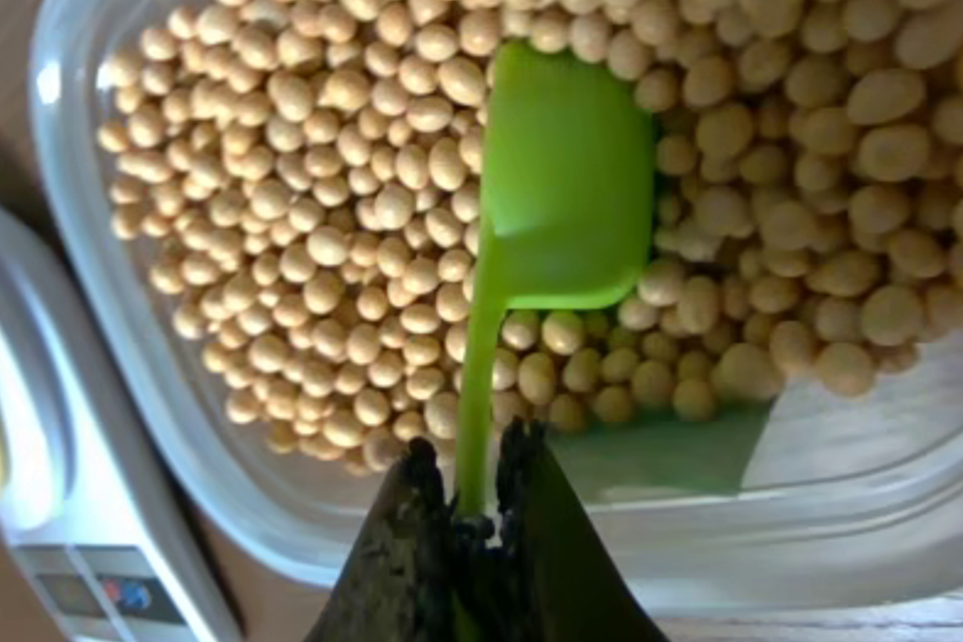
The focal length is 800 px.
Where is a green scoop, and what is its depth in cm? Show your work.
Pixel: (567, 175)
Opposite edges: (475, 277), (631, 293)
Span in the image = sqrt((631 - 475)**2 + (293 - 277)**2) = 157 px
Physical span ~ 2.1 cm
Depth = focal length * physical span / span in the image = 800 * 2.1 / 157 = 10.7 cm
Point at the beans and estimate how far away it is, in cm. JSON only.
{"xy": [307, 162], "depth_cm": 13.5}
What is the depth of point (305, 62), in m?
0.13
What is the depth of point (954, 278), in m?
0.09
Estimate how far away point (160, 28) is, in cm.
14.0
